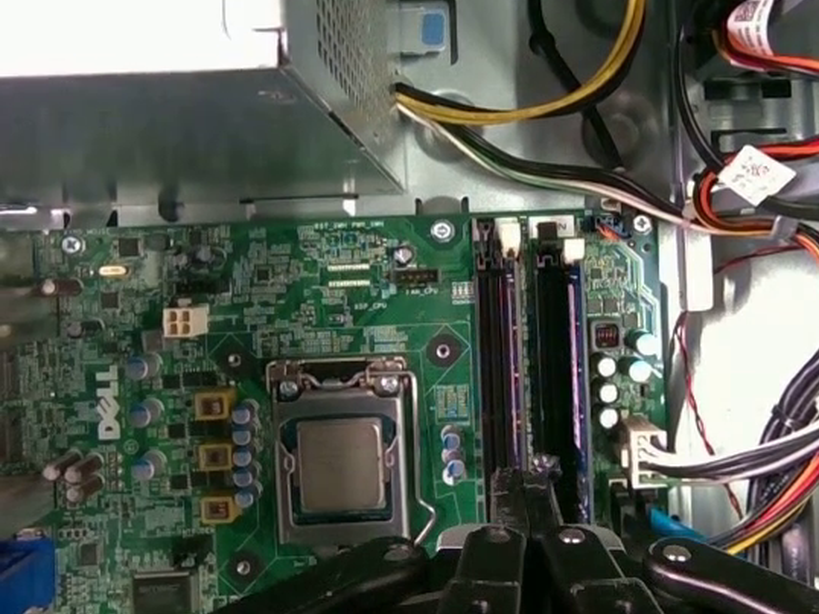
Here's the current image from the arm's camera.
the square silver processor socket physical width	3.0 cm
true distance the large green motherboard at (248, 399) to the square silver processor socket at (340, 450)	3.8 cm
